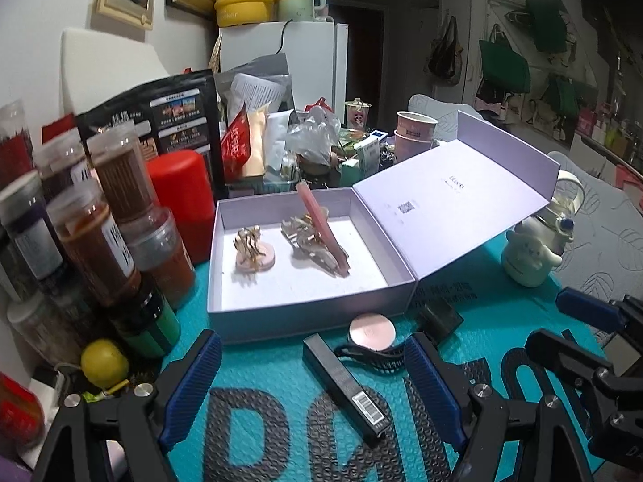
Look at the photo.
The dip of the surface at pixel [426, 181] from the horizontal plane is 25 degrees.
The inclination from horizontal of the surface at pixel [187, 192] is 86 degrees.
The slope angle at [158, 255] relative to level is 82 degrees.
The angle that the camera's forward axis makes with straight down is 54 degrees.
